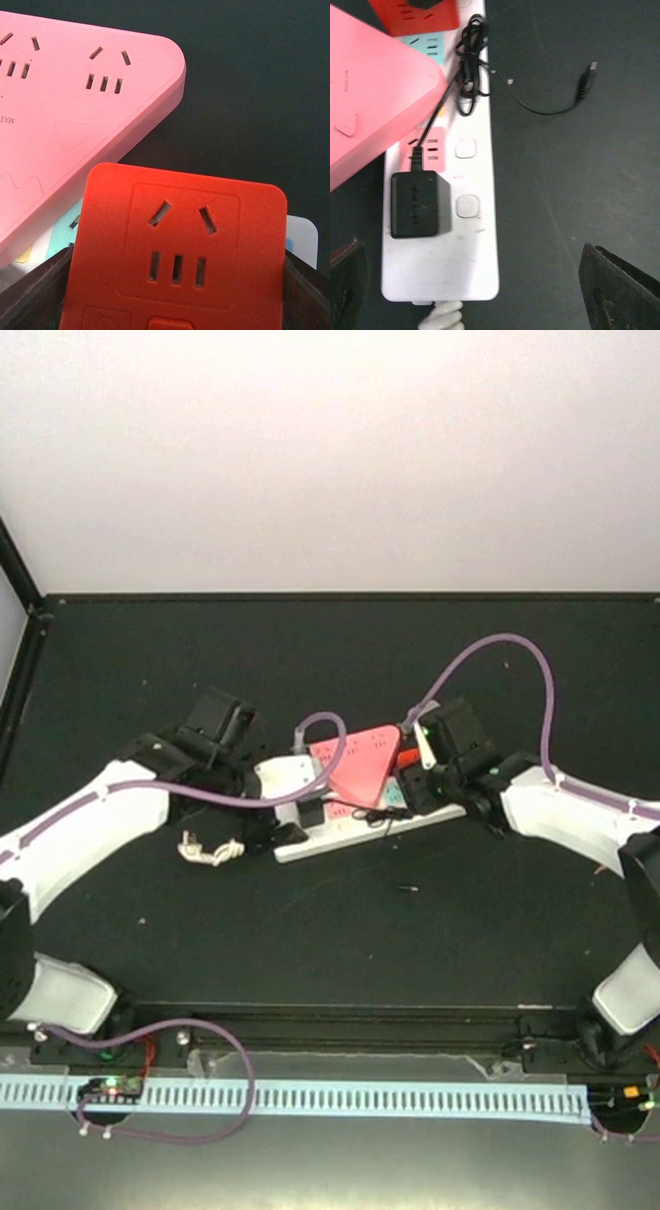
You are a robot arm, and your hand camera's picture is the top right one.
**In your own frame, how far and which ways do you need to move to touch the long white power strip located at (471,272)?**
0.002 m to the left, 0.067 m down and 0.057 m forward.

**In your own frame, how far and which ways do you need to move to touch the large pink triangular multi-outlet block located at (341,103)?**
0.086 m to the left, 0.034 m up and 0.100 m forward.

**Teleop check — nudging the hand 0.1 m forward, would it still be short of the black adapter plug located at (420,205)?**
No.

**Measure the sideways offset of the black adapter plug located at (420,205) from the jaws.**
I'd say 0.027 m to the left.

